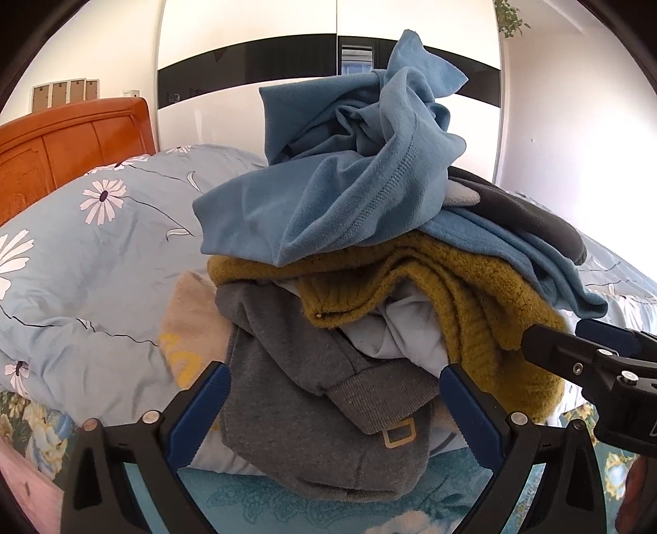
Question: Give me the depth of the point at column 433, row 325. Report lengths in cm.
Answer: About 15.3 centimeters.

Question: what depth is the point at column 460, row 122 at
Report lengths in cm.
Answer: The camera is 118.4 centimeters from the point at column 460, row 122.

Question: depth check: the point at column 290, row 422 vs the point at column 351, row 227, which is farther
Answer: The farther one is the point at column 290, row 422.

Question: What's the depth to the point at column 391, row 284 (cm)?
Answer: Roughly 16.1 centimeters.

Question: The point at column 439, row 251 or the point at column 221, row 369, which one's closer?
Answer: the point at column 221, row 369

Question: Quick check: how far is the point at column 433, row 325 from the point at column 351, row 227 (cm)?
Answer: Roughly 8.3 centimeters.

